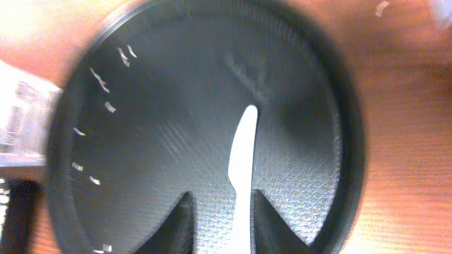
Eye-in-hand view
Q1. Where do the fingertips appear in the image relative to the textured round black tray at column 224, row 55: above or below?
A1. below

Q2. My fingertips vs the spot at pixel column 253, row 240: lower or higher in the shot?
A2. higher

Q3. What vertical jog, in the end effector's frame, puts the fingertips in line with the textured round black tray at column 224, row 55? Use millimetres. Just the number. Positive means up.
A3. 38

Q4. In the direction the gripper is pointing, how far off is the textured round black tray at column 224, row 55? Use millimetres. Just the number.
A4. 182

